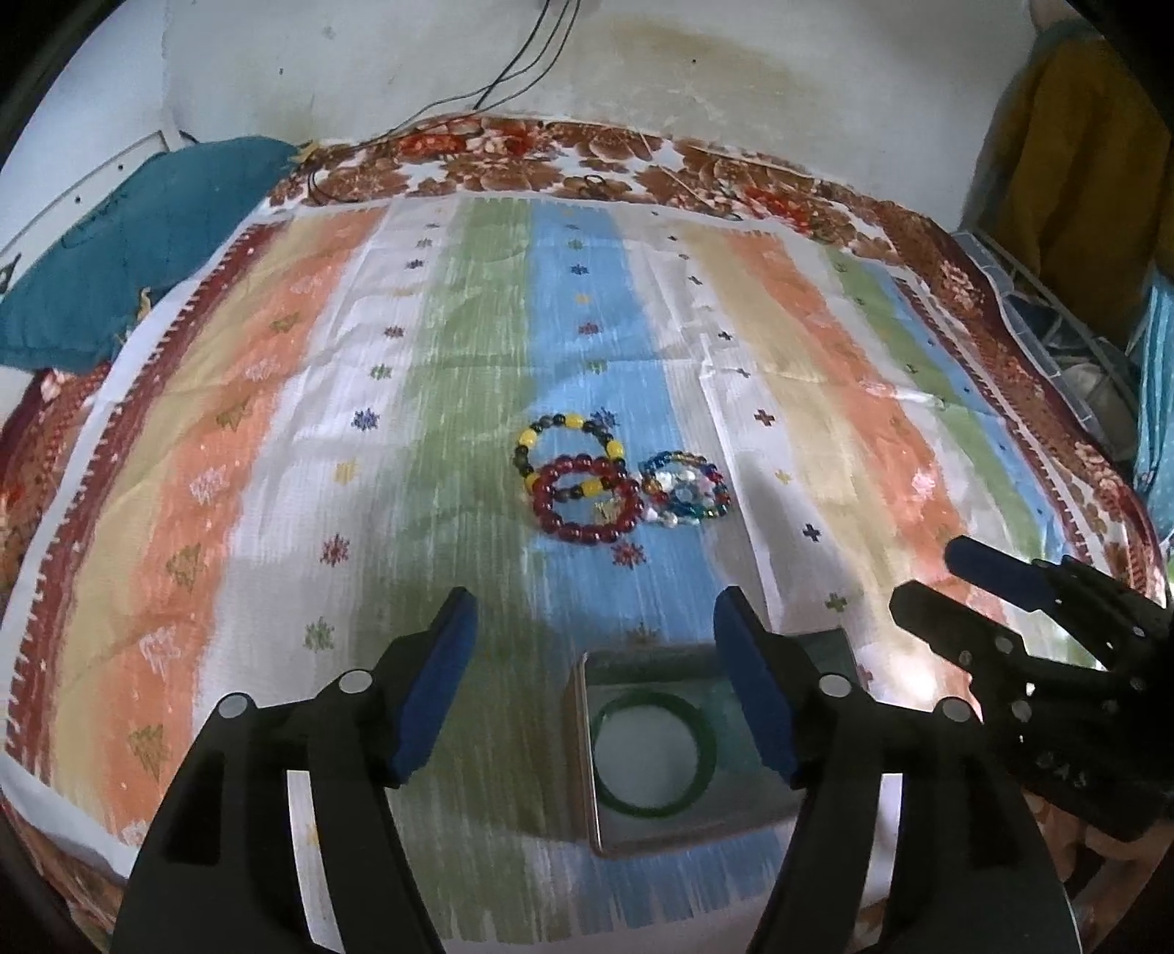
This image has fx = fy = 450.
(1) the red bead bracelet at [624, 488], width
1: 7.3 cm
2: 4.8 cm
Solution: 1
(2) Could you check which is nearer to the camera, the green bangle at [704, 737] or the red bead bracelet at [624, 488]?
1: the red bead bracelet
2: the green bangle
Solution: 2
